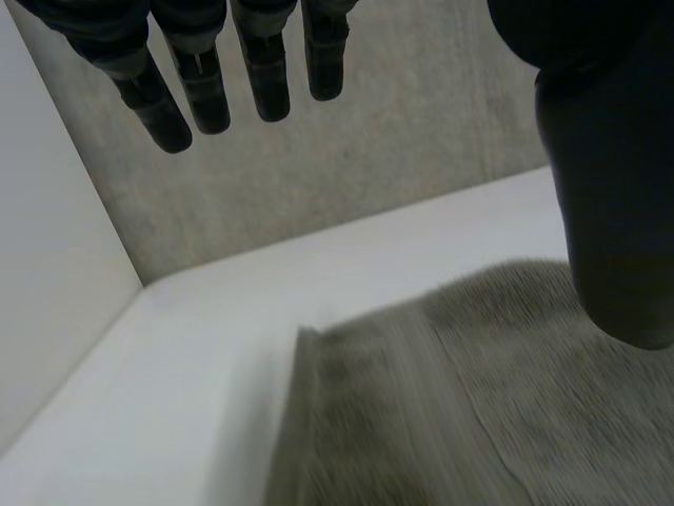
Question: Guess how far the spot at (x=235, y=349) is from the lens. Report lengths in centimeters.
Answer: 37.8 centimeters, roughly.

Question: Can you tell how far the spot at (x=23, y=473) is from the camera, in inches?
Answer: 11.8 inches.

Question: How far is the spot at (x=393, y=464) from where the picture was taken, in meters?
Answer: The camera is 0.222 meters from the spot at (x=393, y=464).

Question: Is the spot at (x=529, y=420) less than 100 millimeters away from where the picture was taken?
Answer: nope

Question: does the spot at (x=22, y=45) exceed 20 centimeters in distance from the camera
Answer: yep

